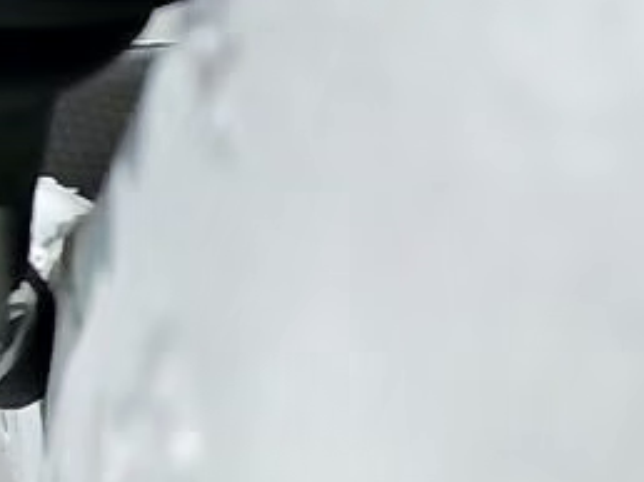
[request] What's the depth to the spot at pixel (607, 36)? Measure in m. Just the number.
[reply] 0.082
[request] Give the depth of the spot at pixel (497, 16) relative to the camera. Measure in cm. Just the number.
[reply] 8.9
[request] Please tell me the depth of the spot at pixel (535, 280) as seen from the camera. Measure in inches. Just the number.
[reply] 3.6
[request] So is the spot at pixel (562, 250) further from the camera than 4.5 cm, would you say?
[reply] yes
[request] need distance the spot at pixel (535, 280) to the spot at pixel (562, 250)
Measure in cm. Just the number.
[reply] 0.5
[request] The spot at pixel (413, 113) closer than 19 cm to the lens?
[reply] yes
